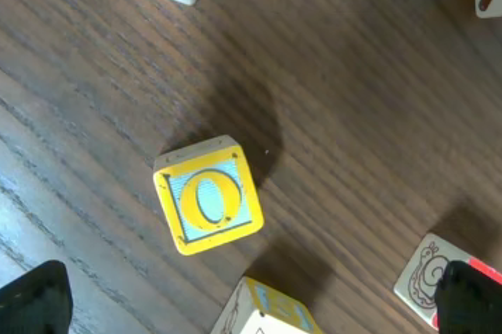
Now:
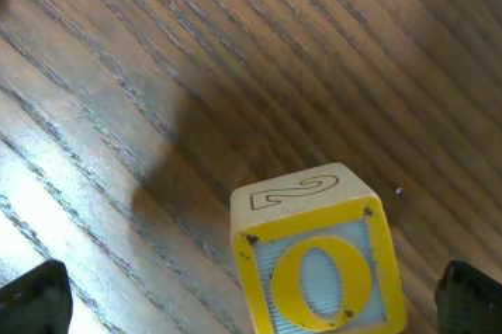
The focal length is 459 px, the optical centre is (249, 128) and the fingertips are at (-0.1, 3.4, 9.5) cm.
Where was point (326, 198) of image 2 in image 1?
[211, 150]
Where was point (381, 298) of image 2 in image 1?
[247, 208]
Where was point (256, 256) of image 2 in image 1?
[169, 185]
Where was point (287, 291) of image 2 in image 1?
[190, 207]
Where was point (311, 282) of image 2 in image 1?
[203, 200]
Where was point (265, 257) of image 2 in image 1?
[175, 185]
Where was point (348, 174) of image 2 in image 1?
[228, 139]
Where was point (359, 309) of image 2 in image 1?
[234, 216]
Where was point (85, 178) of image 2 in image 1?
[53, 156]
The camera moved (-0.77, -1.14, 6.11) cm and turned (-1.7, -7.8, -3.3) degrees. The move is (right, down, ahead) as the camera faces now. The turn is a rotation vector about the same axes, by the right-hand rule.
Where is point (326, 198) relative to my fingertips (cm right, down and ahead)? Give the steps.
Match in image 1: (211, 150)
Lens distortion: small
Without the rotation = (211, 150) rotated by (1.7, 7.8, 3.3) degrees = (273, 136)
Shift in y = 136 − 198 = -62 px
Pixels from centre = 136 − 128 = 8 px
Depth = (focal length × move down − pixels from centre × move ahead) ÷ shift = (459 × (-1.14) − 8 × 6.11) ÷ (-62) = (-523.26 − 48.88) ÷ (-62) = -572.14 ÷ (-62) = 9.2 cm
Right of the camera = (x − centre x) × depth ÷ focal length = (326 − 249) × 9.2 ÷ 459 = 1.5 cm
Down from the camera = (y − centre y) × depth ÷ focal length = (198 − 128) × 9.2 ÷ 459 = 1.4 cm
From the fingertips = (right, down, depth) − fingertips = (1.5, 1.4, 9.2) − (-0.1, 3.4, 9.5) = (1.6, -2.0, -0.3) cm
Between the fingers? no
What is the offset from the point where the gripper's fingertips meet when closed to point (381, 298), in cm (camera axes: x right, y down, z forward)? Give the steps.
Match in image 1: (247, 208)
Lens distortion: small
Without the rotation = (247, 208) rotated by (1.7, 7.8, 3.3) degrees = (305, 196)
Shift in y = 196 − 298 = -102 px
Pixels from centre = 196 − 128 = 68 px
Depth = (focal length × move down − pixels from centre × move ahead) ÷ shift = (459 × (-1.14) − 68 × 6.11) ÷ (-102) = (-523.26 − 415.48) ÷ (-102) = -938.74 ÷ (-102) = 9.2 cm
Right of the camera = (x − centre x) × depth ÷ focal length = (381 − 249) × 9.2 ÷ 459 = 2.6 cm
Down from the camera = (y − centre y) × depth ÷ focal length = (298 − 128) × 9.2 ÷ 459 = 3.4 cm
From the fingertips = (right, down, depth) − fingertips = (2.6, 3.4, 9.2) − (-0.1, 3.4, 9.5) = (2.7, 0.0, -0.3) cm
Between the fingers? maybe
